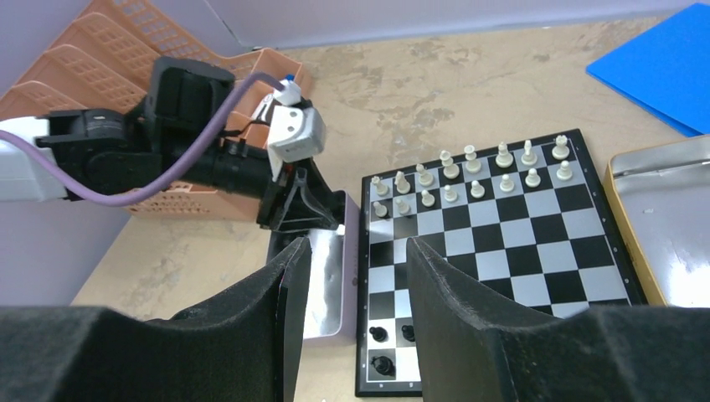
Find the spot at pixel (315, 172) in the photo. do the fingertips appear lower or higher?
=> lower
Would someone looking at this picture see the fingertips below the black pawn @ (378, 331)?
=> no
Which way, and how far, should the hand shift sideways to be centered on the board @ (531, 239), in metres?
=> right by 0.181 m
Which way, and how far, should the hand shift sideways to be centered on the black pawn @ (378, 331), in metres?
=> right by 0.019 m
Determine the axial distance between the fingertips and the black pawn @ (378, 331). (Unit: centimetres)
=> 6.0 cm
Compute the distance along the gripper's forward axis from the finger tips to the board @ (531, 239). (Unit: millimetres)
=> 132 mm
